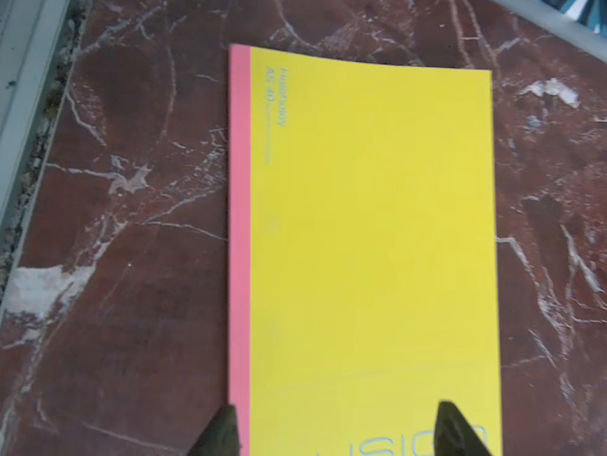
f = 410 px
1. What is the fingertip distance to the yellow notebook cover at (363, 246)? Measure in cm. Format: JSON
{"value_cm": 12.9}
